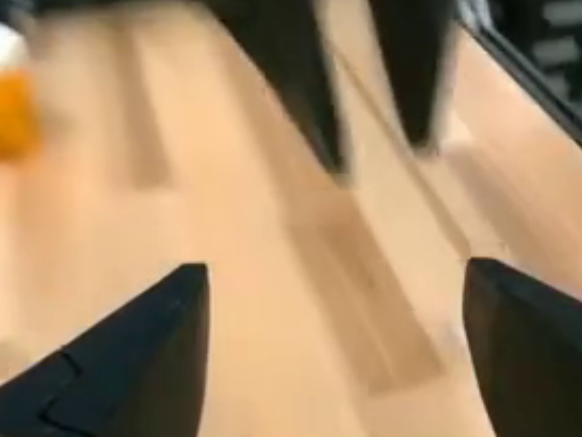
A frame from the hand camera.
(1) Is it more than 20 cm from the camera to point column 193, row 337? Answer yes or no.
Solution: No
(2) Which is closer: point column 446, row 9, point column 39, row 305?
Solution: Point column 446, row 9
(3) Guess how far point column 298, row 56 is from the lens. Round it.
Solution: 22 cm
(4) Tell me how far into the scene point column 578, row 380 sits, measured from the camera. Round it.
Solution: 8 cm
